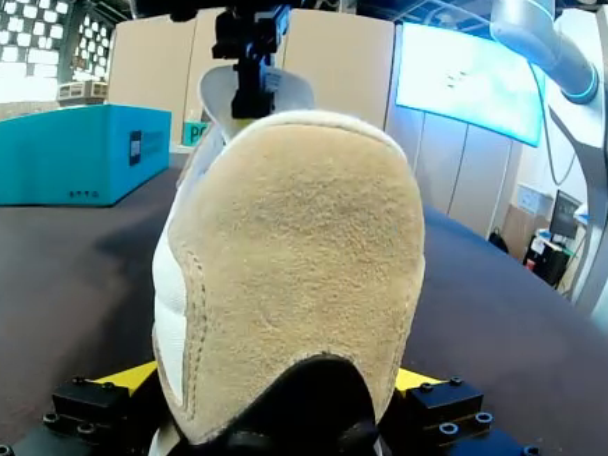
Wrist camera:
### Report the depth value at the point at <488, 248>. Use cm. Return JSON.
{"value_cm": 44}

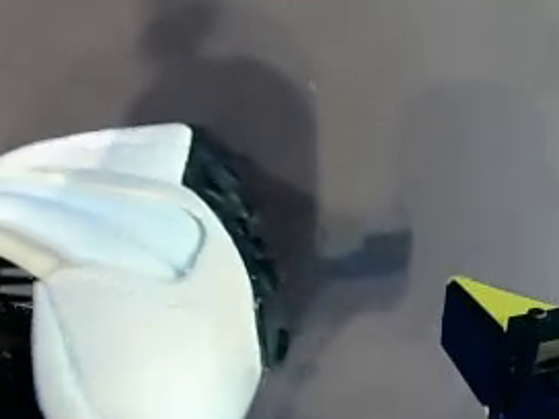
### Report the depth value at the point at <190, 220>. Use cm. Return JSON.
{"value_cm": 9}

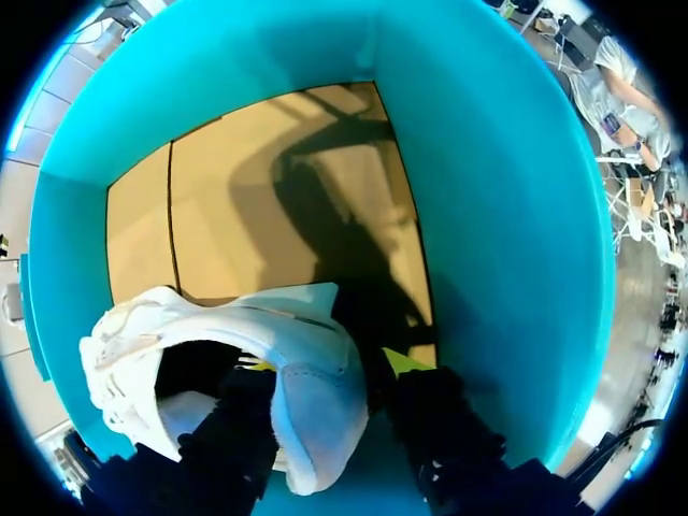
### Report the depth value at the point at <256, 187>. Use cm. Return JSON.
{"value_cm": 16}

